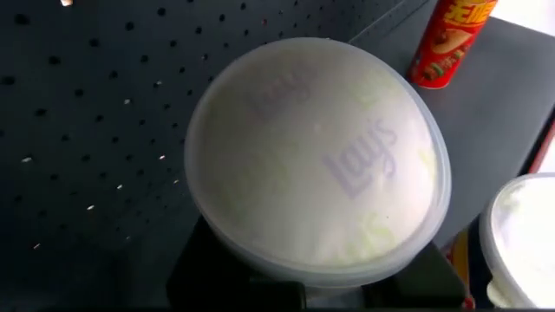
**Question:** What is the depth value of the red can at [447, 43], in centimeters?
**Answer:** 38.5 centimeters

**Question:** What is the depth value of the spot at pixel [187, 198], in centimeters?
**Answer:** 34.5 centimeters

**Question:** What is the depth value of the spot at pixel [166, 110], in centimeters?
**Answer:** 25.5 centimeters

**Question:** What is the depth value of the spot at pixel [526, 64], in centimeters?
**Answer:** 47.5 centimeters

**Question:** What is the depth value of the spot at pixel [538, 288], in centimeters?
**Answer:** 9.6 centimeters

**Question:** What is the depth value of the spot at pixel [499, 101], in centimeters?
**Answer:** 42.2 centimeters

